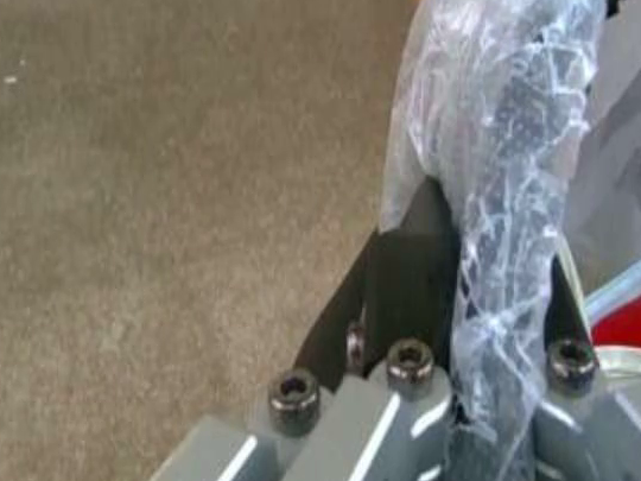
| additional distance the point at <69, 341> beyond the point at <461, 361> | 41 cm |
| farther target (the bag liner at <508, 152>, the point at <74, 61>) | the point at <74, 61> |
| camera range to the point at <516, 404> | 9 cm |
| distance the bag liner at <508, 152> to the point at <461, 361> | 3 cm |
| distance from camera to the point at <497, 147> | 10 cm |
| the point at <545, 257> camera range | 10 cm |
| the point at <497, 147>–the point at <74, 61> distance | 64 cm |
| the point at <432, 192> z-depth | 13 cm |
